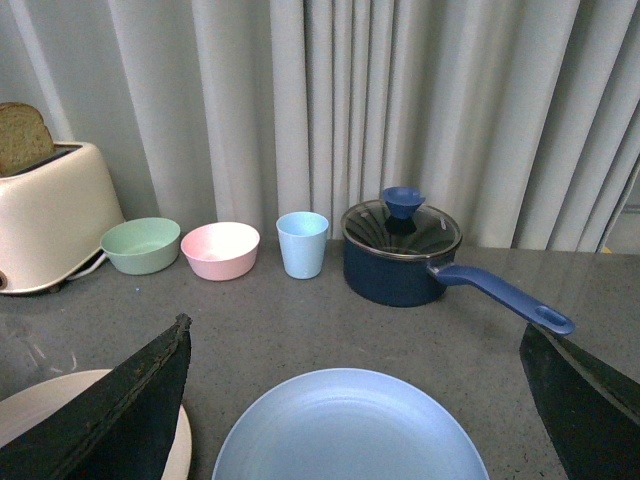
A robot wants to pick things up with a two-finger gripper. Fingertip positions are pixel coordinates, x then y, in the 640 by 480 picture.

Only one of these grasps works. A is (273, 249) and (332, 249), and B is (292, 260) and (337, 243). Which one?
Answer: A

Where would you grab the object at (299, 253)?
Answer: [[276, 251], [332, 248]]

